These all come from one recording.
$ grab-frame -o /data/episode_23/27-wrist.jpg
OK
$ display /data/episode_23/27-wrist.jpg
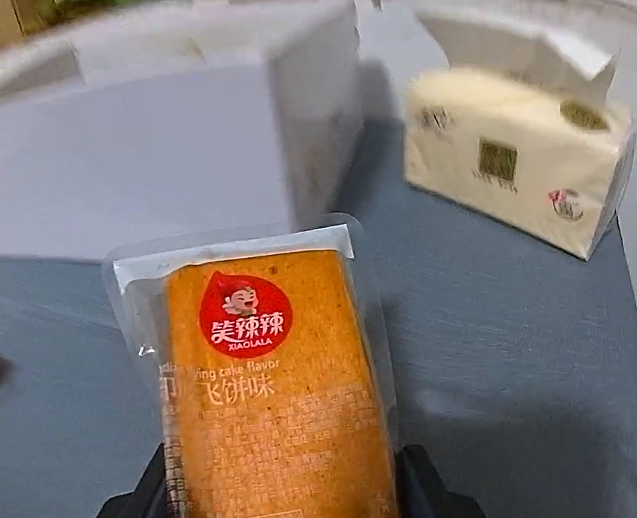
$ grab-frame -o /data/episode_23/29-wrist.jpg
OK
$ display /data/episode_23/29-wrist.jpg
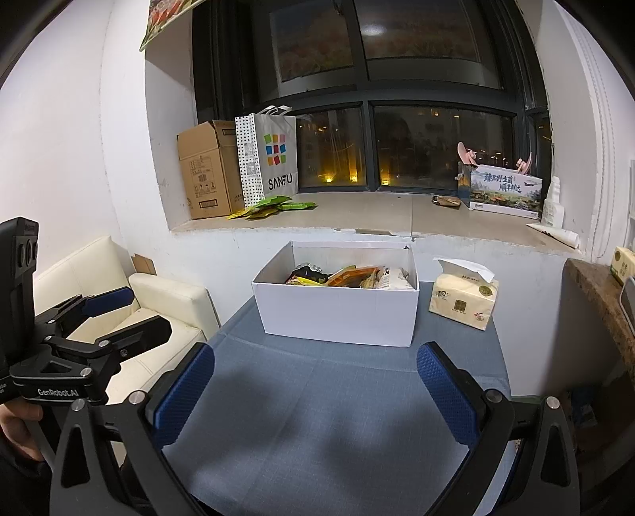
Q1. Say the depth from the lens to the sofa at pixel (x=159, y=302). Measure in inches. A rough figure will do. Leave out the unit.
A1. 40

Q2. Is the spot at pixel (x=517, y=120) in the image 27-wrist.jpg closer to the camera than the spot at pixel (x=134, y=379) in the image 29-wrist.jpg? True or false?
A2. true

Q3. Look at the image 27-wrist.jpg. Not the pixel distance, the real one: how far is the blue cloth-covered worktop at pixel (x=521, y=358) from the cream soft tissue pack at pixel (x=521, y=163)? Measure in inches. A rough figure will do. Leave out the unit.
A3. 5

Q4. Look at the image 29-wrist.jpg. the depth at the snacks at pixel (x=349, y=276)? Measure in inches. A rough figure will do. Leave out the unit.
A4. 20

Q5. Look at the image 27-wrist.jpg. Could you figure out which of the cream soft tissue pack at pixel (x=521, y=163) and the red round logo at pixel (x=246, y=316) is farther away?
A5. cream soft tissue pack

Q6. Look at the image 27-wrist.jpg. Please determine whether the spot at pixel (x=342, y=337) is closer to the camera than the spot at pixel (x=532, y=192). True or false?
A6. true

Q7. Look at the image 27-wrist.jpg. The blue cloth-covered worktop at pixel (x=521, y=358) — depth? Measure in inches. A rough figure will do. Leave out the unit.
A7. 8

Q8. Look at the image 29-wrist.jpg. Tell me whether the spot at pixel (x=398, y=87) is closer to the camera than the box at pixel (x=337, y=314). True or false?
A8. false

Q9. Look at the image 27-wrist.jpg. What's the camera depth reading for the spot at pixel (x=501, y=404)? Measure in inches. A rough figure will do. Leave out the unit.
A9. 7

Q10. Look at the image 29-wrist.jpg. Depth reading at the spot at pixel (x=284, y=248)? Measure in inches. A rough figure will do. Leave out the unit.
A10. 22

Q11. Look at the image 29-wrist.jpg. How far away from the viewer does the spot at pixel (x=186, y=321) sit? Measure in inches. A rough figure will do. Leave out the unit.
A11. 38

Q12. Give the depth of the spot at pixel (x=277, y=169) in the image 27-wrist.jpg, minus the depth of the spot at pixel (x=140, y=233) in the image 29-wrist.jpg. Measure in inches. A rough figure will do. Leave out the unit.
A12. -31

